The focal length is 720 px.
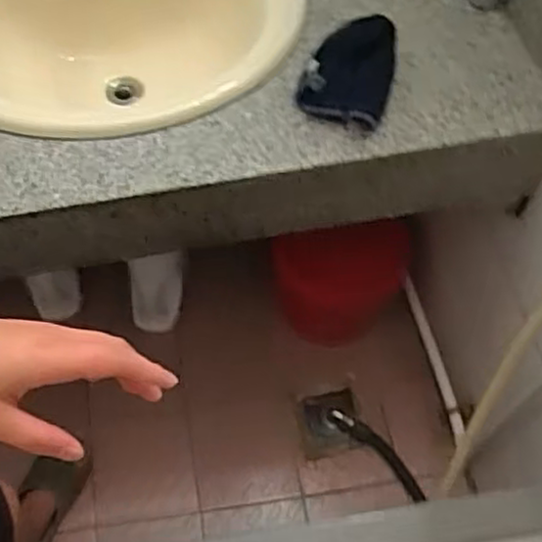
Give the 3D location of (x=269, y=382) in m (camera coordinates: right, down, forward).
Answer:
(-0.007, 0.241, 1.595)

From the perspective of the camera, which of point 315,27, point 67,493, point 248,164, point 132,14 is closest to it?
point 248,164

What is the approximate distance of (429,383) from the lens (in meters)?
1.532

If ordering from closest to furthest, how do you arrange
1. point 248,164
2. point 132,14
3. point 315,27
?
point 248,164 → point 315,27 → point 132,14

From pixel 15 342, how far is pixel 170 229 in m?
0.510

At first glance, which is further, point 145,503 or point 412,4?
point 145,503

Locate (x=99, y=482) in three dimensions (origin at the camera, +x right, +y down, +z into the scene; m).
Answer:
(-0.347, 0.423, 1.444)

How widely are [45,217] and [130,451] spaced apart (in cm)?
80.1

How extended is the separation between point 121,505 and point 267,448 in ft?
1.028

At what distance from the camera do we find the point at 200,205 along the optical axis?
2.850ft

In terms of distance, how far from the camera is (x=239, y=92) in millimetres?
908

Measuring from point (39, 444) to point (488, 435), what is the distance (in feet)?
2.858

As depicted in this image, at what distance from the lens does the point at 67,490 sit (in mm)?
1433

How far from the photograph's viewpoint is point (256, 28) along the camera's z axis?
1.039 metres

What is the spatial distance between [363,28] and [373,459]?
0.868m

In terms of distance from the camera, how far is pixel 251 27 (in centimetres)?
104.3

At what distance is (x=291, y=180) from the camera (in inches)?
33.90

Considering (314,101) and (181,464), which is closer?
(314,101)

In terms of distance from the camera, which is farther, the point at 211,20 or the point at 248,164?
the point at 211,20

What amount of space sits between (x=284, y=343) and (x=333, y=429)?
0.211 m

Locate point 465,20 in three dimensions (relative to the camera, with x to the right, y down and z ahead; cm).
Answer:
(26.2, -34.1, 97.5)

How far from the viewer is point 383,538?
0.611 meters

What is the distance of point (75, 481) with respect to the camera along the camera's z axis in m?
1.438
